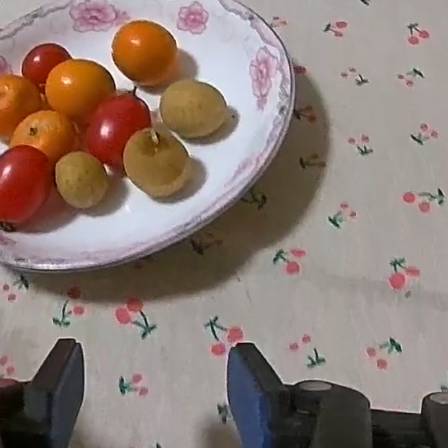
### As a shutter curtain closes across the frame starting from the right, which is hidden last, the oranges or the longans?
The oranges

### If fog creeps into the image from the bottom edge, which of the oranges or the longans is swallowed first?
The longans

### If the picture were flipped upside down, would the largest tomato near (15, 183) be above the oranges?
Yes

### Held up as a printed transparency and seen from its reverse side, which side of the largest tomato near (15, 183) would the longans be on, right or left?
Left

